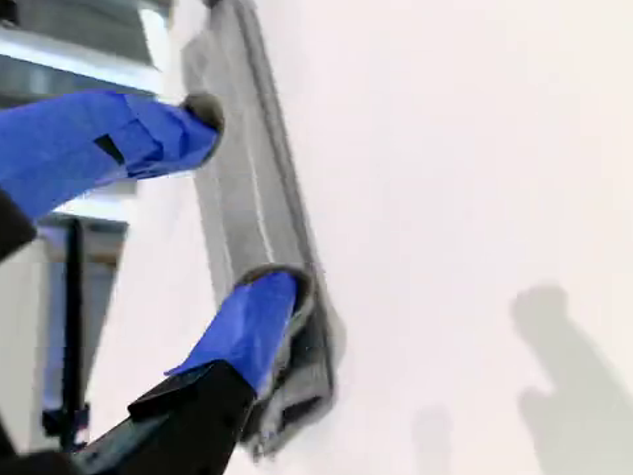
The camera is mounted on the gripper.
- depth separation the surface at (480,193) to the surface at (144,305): 0.418 m
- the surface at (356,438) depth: 0.256 m
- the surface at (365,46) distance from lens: 0.297 m
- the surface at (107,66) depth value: 2.622 m
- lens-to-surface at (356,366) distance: 0.264 m
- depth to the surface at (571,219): 0.175 m
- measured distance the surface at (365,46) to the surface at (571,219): 0.161 m
